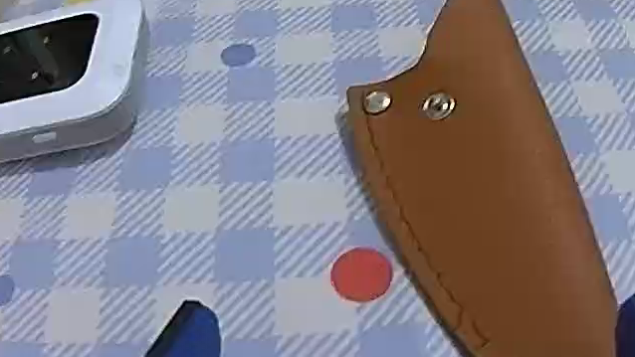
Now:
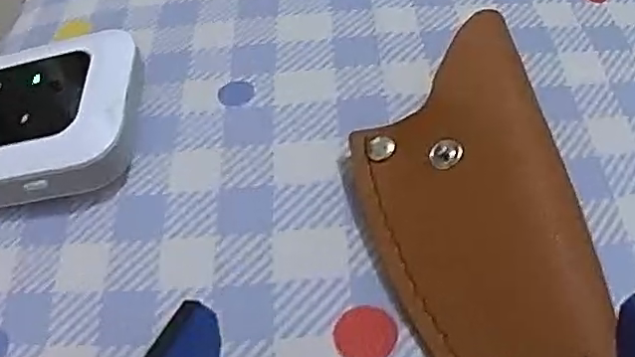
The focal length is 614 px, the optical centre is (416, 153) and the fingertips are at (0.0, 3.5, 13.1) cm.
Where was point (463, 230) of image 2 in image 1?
[456, 176]
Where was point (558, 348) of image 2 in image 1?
[547, 286]
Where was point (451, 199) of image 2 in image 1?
[444, 147]
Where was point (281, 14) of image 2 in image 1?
out of view
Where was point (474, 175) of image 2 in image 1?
[465, 126]
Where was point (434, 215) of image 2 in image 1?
[428, 161]
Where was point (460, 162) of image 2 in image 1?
[452, 114]
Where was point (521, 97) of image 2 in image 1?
[511, 59]
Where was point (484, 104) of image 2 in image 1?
[475, 63]
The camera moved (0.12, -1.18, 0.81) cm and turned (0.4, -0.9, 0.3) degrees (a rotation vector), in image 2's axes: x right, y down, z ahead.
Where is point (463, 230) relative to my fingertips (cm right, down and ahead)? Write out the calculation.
In image 1: (456, 176)
Lens distortion: small
Without the rotation = (456, 176) rotated by (-0.4, 0.9, -0.3) degrees = (466, 180)
Shift in y = 180 − 230 = -50 px
Pixels from centre = 180 − 153 = 27 px
Depth = (focal length × move down − pixels from centre × move ahead) / shift = (614 × (-1.18) − 27 × 0.81) / (-50) = (-724.52 − 21.87) / (-50) = -746.39 / (-50) = 14.9 cm
Right of the camera = (x − centre x) × depth / focal length = (463 − 416) × 14.9 / 614 = 1.1 cm
Down from the camera = (y − centre y) × depth / focal length = (230 − 153) × 14.9 / 614 = 1.9 cm
From the fingertips = (right, down, depth) − fingertips = (1.1, 1.9, 14.9) − (0.0, 3.5, 13.1) = (1.1, -1.6, 1.8) cm
Between the fingers? no
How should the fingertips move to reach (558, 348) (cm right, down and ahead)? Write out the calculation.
In image 1: (547, 286)
Lens distortion: too large to triangulate
Depth by eye ≈ 13.0 cm
Right of the camera ≈ 3.2 cm
Down from the camera ≈ 4.4 cm
From the fingertips = (right, down, depth) − fingertips = (3.2, 4.4, 13.0) − (0.0, 3.5, 13.1) = (3.2, 0.9, -0.1) cm
Between the fingers? maybe
